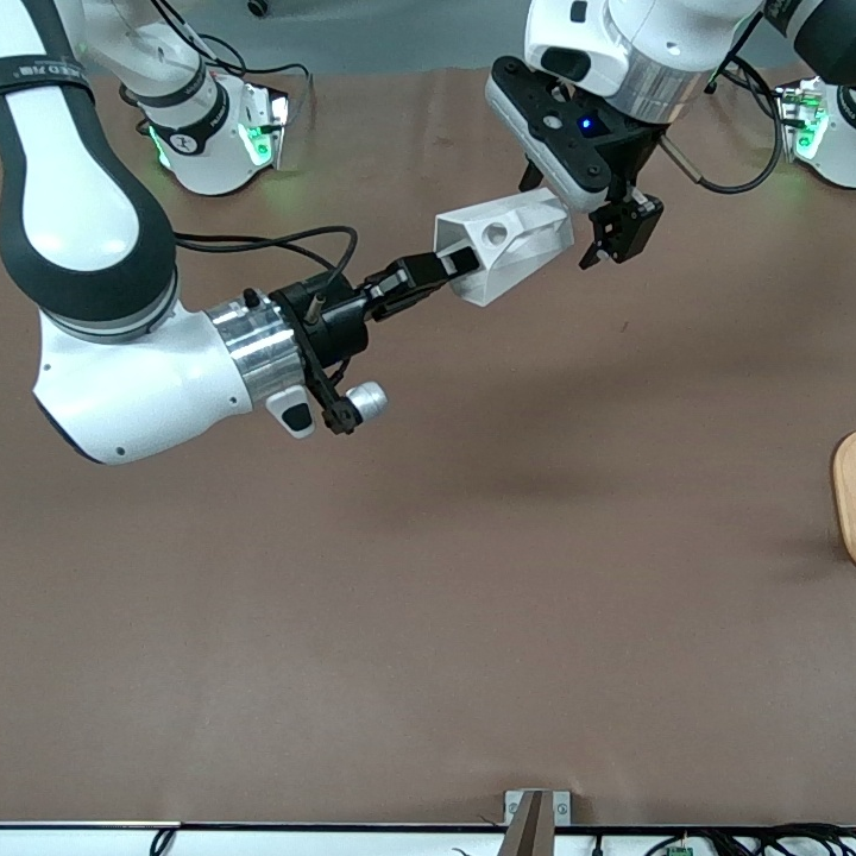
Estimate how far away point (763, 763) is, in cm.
97.8
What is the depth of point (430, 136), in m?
1.327
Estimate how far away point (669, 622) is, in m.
1.044
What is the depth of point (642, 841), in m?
0.959
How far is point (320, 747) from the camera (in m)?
0.997
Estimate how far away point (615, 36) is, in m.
0.497
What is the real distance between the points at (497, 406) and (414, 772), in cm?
51.3
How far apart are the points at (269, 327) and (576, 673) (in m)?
0.640
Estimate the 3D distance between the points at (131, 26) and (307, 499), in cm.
68.3
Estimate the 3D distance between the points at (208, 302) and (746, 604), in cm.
93.6
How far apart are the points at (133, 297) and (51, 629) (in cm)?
77.4
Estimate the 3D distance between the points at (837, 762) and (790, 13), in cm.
86.7
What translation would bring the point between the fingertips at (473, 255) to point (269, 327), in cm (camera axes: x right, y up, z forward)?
-14.9, -8.2, -11.8
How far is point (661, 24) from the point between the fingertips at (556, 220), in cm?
25.0
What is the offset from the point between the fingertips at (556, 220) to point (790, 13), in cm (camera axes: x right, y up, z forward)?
14.3, 7.7, -21.1
